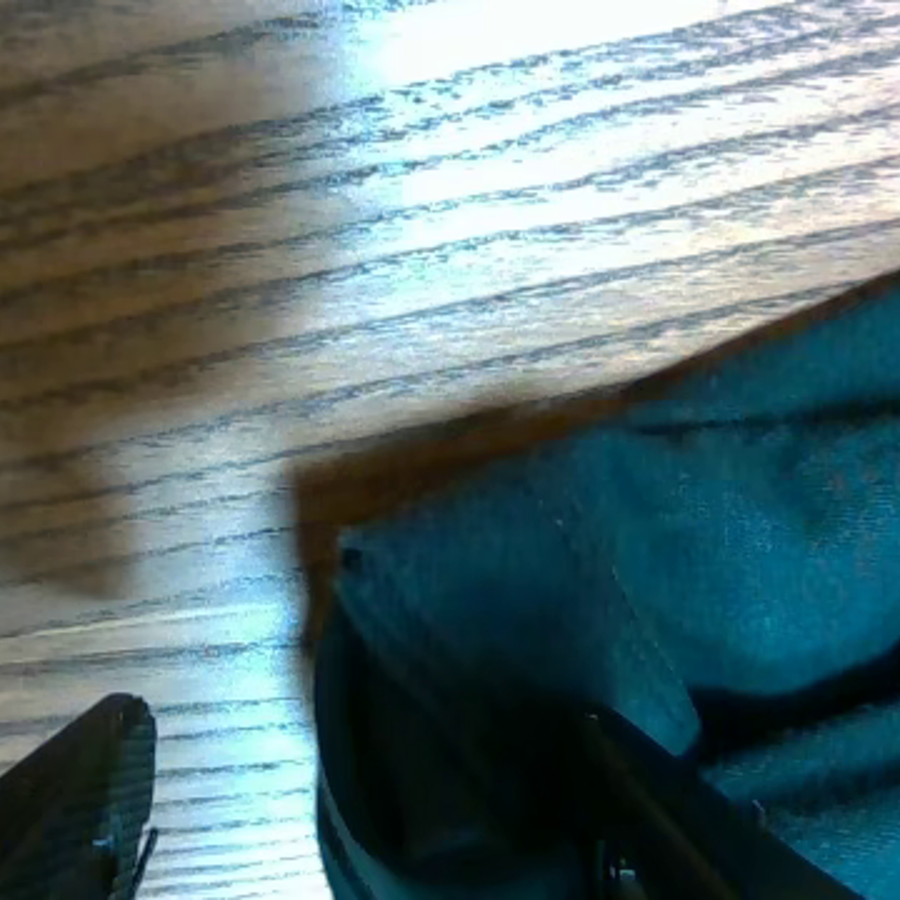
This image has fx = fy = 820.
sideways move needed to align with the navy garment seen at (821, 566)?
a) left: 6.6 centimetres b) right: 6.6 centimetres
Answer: b)
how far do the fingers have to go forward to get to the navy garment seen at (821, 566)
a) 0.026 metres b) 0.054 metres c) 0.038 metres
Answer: a)
